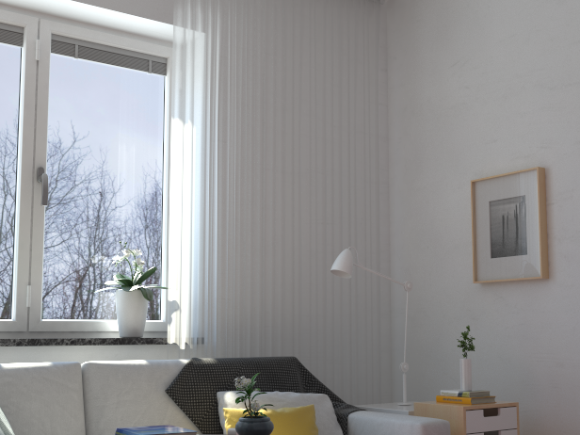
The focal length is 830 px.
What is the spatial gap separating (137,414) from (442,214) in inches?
77.0

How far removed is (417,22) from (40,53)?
6.73 feet

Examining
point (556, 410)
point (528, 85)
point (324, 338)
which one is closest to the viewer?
point (556, 410)

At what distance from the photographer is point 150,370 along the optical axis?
137 inches

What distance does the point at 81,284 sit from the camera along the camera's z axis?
397cm

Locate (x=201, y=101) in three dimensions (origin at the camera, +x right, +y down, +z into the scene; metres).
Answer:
(-0.42, -0.56, 4.09)

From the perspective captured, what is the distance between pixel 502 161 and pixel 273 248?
122 centimetres

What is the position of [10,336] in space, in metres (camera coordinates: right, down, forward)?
(-1.23, 0.53, 3.73)

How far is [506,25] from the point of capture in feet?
13.7

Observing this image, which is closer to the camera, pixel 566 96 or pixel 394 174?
pixel 566 96

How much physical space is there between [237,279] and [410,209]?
44.7 inches

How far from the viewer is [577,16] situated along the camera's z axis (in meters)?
3.81

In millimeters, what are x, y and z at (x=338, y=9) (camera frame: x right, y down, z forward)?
(269, -1141, 4615)

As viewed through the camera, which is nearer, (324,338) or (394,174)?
(324,338)

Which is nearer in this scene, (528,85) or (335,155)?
(528,85)

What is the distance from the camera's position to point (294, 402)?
3.54 metres

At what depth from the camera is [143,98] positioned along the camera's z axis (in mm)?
4271

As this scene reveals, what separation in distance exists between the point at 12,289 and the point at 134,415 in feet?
2.93

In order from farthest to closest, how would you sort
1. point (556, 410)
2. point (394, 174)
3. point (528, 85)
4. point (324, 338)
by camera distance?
1. point (394, 174)
2. point (324, 338)
3. point (528, 85)
4. point (556, 410)

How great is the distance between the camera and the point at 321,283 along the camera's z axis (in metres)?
4.35

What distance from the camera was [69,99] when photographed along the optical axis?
13.3 feet

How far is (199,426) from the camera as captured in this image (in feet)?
11.3

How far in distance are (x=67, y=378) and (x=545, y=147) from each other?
236 centimetres
